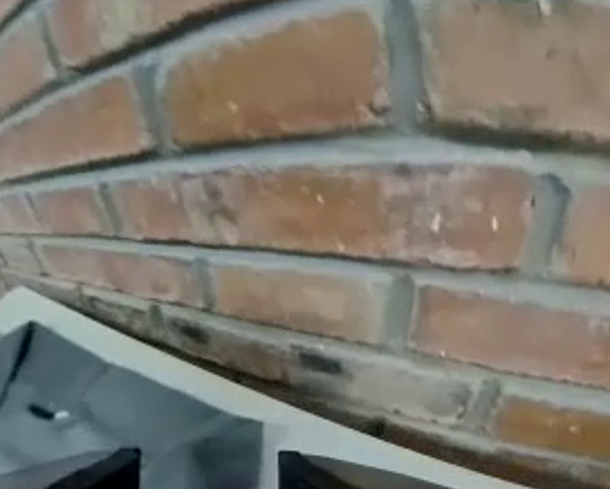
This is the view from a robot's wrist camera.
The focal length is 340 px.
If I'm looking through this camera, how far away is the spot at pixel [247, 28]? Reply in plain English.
Roughly 12.9 centimeters from the viewpoint.
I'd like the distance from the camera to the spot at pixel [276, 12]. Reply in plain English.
Roughly 12.3 centimeters from the viewpoint.
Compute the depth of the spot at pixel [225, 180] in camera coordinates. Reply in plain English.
The depth is 17.1 centimeters.
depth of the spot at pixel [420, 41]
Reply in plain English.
11.5 centimeters, roughly.
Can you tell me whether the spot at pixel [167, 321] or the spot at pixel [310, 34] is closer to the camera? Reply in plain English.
Closer: the spot at pixel [310, 34]
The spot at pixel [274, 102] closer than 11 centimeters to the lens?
nope
